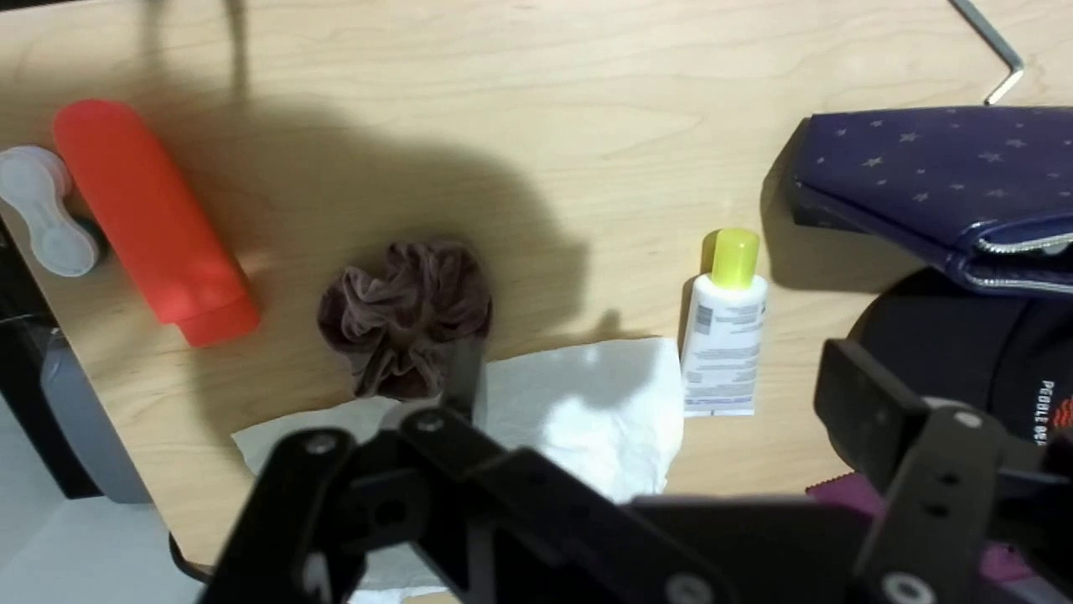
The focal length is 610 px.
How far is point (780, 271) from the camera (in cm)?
35.0
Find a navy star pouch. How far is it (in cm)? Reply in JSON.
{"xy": [930, 168], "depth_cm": 25.1}
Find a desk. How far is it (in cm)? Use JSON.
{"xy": [587, 109], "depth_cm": 30.7}
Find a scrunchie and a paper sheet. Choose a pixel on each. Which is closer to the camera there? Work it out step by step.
Scrunchie: pixel (406, 315), depth ≈ 31.5 cm
Paper sheet: pixel (587, 403), depth ≈ 37.7 cm
Comparison: 31.5 < 37.7
Answer: scrunchie
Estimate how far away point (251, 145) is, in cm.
30.9
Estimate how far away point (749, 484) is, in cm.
41.7
